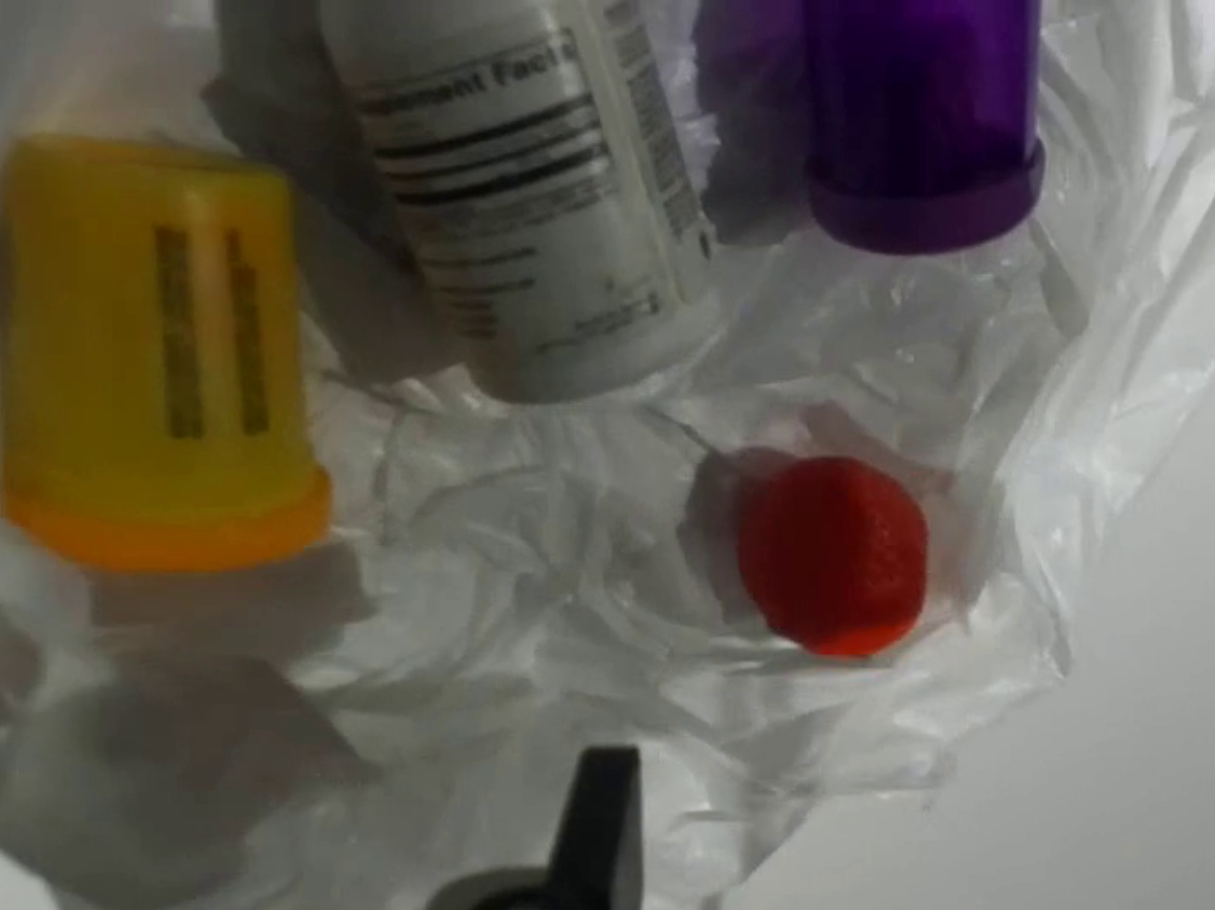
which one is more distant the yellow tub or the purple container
purple container

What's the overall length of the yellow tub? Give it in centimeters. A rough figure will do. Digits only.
6

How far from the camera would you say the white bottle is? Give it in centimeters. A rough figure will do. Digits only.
18

